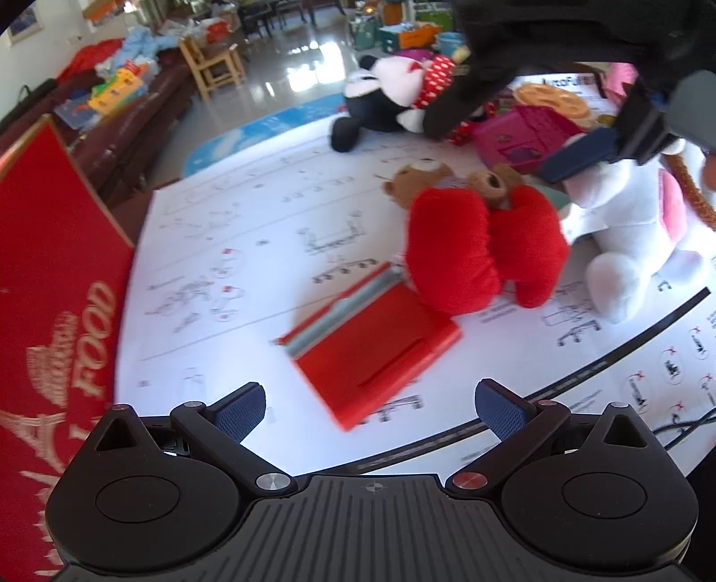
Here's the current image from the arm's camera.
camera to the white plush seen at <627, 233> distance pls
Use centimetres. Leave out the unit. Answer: 18.1
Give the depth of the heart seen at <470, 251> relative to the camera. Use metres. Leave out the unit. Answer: 0.179
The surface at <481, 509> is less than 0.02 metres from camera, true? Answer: no
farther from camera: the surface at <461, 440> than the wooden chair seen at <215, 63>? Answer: no
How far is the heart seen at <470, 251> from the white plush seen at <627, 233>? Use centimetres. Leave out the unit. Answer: 12.6
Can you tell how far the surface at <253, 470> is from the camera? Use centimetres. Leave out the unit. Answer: 6.5
